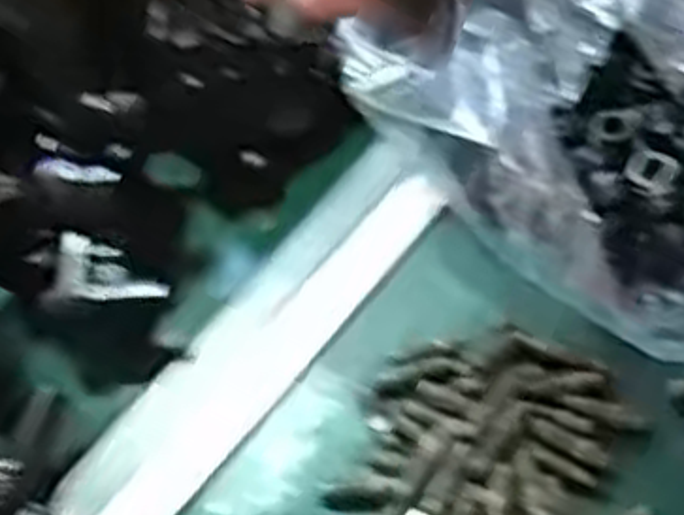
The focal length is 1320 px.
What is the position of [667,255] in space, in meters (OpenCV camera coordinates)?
(0.112, -0.001, 0.445)

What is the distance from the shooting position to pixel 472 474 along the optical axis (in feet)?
1.338

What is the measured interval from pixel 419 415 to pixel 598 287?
0.072 metres

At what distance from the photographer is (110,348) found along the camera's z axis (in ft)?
1.591

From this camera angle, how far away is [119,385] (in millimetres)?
476

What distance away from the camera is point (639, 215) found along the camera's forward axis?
17.77 inches

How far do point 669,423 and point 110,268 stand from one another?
0.199 m

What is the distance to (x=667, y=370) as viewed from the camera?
41.9cm

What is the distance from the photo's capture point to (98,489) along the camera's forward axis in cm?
44.9

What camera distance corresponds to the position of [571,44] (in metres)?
0.455

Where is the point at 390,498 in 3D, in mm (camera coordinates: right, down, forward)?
(16, 76, 415)

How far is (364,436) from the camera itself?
0.429 metres

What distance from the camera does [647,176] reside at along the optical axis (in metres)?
0.459

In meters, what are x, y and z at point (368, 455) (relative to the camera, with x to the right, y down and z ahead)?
(0.009, 0.064, 0.425)
